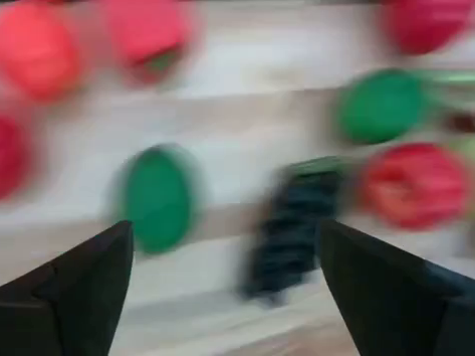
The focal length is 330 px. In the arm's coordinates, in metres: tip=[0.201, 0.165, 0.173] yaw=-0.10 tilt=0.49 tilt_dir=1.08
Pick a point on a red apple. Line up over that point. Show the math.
Red apple: pixel (416, 181)
Where the gripper would land: (172, 222)
Error right in the picture ≈ 0.205 m
Error up in the picture ≈ 0.034 m
Picture right, in the arm's axes = (cos(yaw), sin(yaw)) = (cos(-0.10), sin(-0.10)) = (0.995, -0.100)
Picture up, in the arm's axes = (-sin(yaw), cos(yaw)) = (0.100, 0.995)
Move = error right * picture right + error up * picture up = 0.205 * (0.995, -0.100) + 0.034 * (0.100, 0.995) = (0.207, 0.013) m
Goal = tip + move = (0.201, 0.165) + (0.207, 0.013) = (0.408, 0.178) m
Distance to move = sqrt(0.207^2 + 0.013^2) = 0.207 m
Lined up before the move (within 0.02 m)? 0.207 >= 0.02, so no
